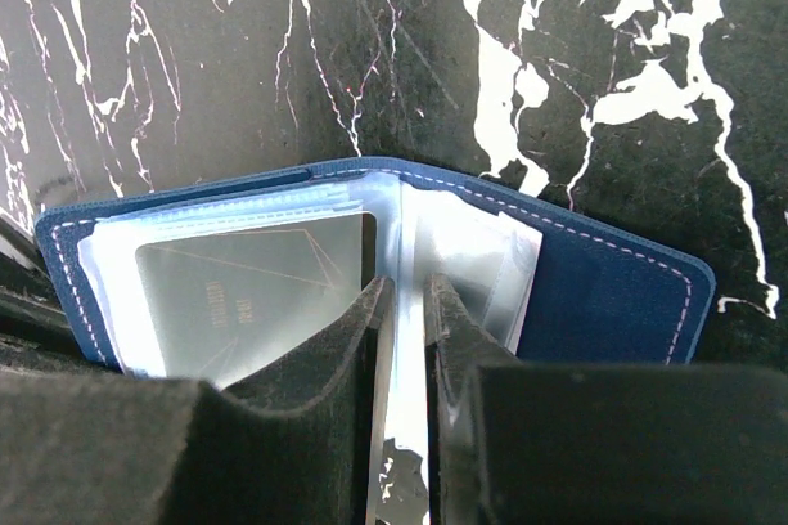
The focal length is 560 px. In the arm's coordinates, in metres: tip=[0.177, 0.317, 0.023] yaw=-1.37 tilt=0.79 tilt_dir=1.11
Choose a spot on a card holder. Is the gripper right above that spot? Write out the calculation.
Card holder: pixel (621, 294)
Where the gripper would land: (406, 287)
Offset right in the picture ≈ 0.054 m
Offset up in the picture ≈ 0.015 m
Picture right, in the arm's axes = (cos(yaw), sin(yaw)) = (cos(-1.37), sin(-1.37)) = (0.199, -0.980)
Picture up, in the arm's axes = (-sin(yaw), cos(yaw)) = (0.980, 0.199)
Move = offset right × picture right + offset up × picture up = 0.054 × (0.199, -0.980) + 0.015 × (0.980, 0.199) = (0.025, -0.050) m
New position = tip + move = (0.177, 0.317) + (0.025, -0.050) = (0.202, 0.267) m
Distance to move = √(0.025² + (-0.050)²) = 0.056 m
Lined up (within 0.02 m)? 0.056 ≥ 0.02, so no
